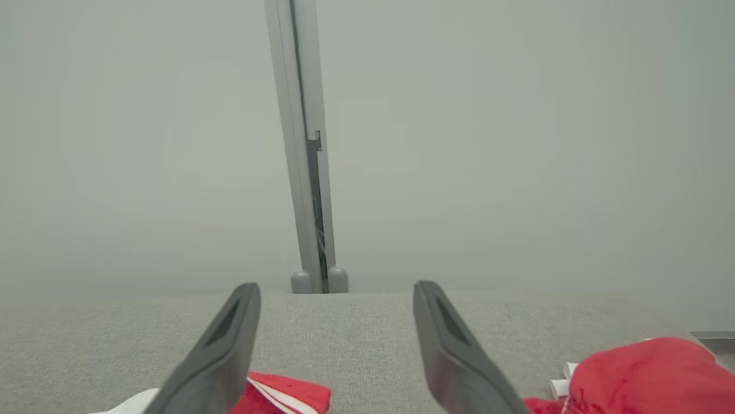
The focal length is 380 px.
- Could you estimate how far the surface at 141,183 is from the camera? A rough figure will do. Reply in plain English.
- Seen from the camera, the surface at 141,183 lies at a depth of 66 centimetres.
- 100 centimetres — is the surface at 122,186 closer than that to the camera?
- yes
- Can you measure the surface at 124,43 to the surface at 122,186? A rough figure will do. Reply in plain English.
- Measured in 3D, the distance from the surface at 124,43 to the surface at 122,186 is 24 centimetres.
